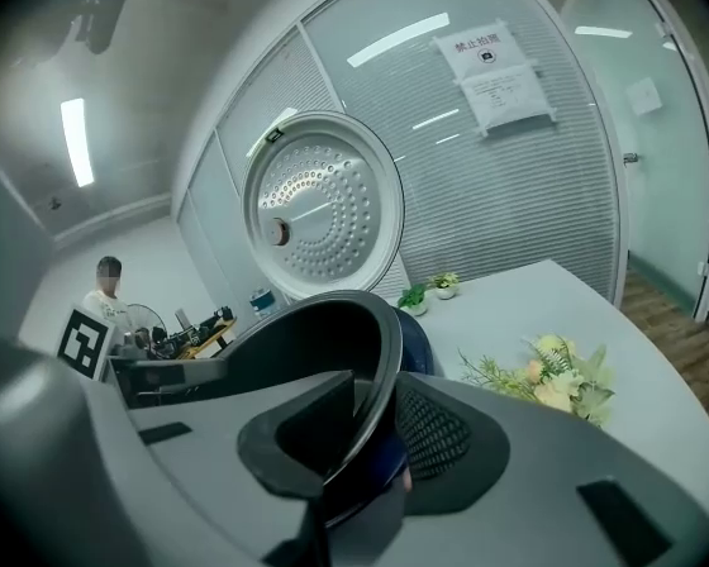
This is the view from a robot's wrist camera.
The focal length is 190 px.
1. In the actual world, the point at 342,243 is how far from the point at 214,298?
3448 millimeters
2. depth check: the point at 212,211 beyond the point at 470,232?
yes
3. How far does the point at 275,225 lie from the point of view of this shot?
280 millimeters
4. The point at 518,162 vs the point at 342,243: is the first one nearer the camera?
no
